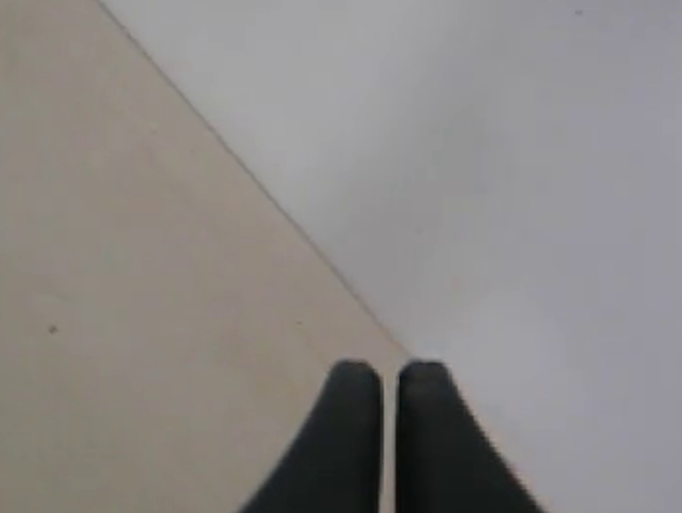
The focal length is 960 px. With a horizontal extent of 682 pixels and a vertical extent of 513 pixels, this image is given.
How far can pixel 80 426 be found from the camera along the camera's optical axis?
517 millimetres

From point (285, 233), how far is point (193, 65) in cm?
13.1

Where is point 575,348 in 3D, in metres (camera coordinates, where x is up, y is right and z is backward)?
(-0.050, 0.129, -0.527)

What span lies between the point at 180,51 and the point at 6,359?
247 mm

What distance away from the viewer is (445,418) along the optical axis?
0.101 m

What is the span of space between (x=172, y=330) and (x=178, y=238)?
7.1 centimetres

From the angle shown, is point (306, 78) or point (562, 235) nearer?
point (562, 235)

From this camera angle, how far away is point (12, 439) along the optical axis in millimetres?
499

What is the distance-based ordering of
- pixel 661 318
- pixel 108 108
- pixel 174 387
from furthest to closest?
pixel 108 108 > pixel 174 387 > pixel 661 318

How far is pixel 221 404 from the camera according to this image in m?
0.558

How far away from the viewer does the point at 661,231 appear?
454 millimetres

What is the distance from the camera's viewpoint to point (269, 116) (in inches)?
24.55

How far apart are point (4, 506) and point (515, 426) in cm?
28.6

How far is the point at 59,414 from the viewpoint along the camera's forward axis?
51.7cm

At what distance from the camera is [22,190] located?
596mm

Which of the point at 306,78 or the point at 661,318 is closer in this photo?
the point at 661,318

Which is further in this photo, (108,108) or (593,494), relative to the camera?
(108,108)

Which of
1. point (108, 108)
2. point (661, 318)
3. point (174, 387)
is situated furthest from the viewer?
point (108, 108)

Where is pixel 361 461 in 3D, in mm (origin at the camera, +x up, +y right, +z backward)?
(-19, 2, -92)

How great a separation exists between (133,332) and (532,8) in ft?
0.946

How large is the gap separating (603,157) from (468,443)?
15.19 inches

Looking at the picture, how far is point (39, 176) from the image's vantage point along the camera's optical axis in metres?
0.608

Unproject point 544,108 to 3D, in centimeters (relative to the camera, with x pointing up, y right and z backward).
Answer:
(7.4, 10.2, -47.0)
